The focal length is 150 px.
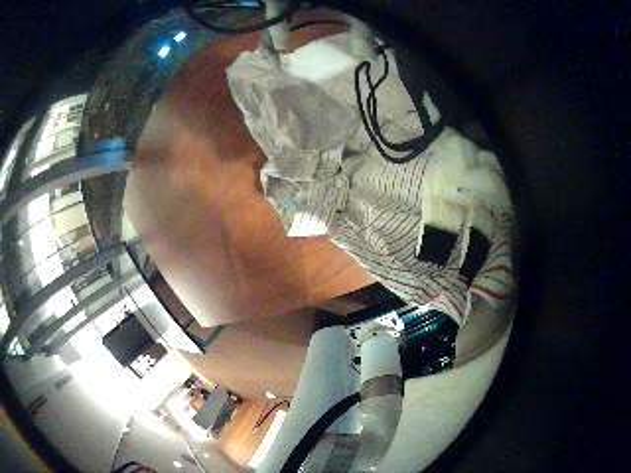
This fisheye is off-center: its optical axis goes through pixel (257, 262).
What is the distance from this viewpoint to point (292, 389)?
2191mm

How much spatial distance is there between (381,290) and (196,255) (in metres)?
1.063

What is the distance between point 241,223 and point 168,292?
2.646 metres

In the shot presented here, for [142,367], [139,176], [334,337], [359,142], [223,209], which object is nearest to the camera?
[359,142]

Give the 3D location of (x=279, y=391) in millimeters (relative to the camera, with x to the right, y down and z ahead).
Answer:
(473, 2761, 2489)

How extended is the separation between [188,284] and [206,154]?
1.188 feet

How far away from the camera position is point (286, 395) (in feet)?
8.062

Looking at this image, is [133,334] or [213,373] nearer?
[133,334]

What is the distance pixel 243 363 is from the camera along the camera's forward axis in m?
2.410

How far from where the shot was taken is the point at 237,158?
207mm

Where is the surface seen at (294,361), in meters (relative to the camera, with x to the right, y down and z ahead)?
(0.503, 1.322, 1.694)

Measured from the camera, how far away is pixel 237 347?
217.2 cm

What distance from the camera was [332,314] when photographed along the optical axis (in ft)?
3.634

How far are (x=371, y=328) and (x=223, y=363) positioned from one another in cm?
355.9

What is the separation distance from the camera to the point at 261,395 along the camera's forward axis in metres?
3.150

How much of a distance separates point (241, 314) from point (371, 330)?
0.328 m

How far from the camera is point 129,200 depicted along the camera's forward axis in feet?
1.346

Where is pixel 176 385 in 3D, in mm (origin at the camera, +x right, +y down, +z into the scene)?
(-3749, 5765, 5017)

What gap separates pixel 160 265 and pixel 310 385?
1.043 m

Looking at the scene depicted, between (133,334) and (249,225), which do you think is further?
(133,334)

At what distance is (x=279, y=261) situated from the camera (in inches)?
10.19

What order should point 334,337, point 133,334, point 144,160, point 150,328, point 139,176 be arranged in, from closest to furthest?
point 144,160
point 139,176
point 334,337
point 150,328
point 133,334

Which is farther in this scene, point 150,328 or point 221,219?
point 150,328
